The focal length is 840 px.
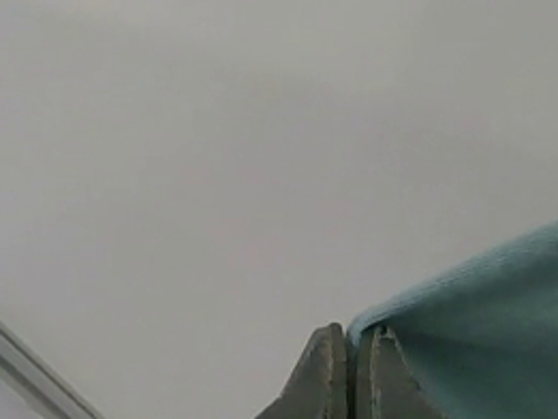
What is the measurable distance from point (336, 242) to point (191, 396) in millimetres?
228

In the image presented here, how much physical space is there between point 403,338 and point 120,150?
65.6 cm

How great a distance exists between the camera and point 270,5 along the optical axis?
750 mm

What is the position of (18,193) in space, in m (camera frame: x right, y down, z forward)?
(-0.232, -0.014, 0.778)

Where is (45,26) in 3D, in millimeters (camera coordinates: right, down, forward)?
(-193, -152, 725)

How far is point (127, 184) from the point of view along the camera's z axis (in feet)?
2.599

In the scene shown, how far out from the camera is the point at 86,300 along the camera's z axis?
0.831 m

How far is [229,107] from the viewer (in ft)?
2.561

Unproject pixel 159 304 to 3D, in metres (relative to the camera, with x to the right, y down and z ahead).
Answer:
(-0.117, 0.095, 0.848)

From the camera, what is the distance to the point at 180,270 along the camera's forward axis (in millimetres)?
836

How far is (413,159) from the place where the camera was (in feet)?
2.736

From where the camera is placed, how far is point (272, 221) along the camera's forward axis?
833 millimetres

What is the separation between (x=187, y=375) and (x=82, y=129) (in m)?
0.284

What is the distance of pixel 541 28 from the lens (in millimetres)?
803

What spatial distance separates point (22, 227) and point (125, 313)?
130 mm

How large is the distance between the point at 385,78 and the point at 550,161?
0.209 meters

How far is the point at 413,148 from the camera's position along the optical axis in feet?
2.721

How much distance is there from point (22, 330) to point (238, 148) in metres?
0.274
